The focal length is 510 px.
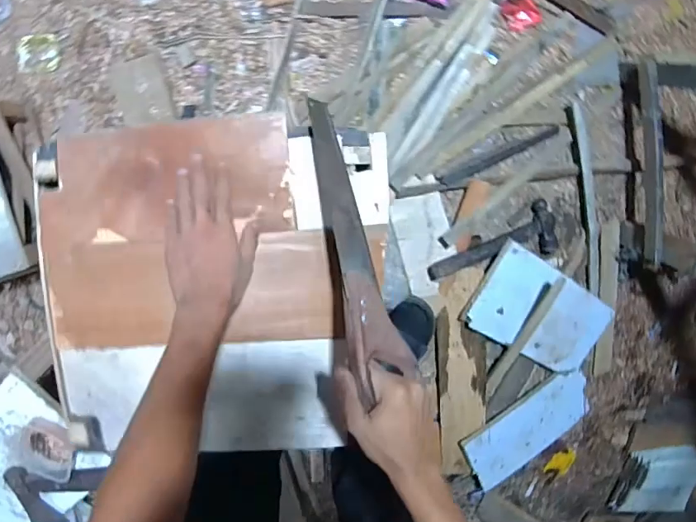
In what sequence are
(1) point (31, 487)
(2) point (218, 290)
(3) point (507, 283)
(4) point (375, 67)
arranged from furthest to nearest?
(3) point (507, 283), (4) point (375, 67), (1) point (31, 487), (2) point (218, 290)

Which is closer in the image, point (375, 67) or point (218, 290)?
point (218, 290)

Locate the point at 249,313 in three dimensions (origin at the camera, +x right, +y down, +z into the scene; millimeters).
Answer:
(-115, 61, 584)

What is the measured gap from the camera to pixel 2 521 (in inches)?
26.43

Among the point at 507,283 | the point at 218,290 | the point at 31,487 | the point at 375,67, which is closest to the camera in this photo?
the point at 218,290

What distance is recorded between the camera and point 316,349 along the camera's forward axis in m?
0.590

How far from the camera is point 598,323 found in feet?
3.456

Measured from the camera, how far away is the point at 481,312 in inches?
37.63

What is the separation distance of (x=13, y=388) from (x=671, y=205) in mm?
1348

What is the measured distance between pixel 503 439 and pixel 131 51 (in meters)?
1.092

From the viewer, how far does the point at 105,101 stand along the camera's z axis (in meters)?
0.833

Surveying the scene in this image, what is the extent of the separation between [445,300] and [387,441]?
0.563 m

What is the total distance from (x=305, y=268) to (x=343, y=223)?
78 mm

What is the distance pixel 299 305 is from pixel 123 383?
23.0 cm

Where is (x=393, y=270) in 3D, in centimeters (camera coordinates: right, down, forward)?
(8.6, 1.7, 95.2)

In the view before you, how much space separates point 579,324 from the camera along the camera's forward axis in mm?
1036

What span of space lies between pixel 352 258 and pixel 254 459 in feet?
1.432

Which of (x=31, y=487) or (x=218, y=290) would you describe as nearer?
(x=218, y=290)

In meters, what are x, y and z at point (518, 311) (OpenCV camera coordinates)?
(0.339, 0.096, 0.963)

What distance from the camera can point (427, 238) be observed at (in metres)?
0.944

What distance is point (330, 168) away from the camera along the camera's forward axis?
0.542 m

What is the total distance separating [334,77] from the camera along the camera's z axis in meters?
0.870
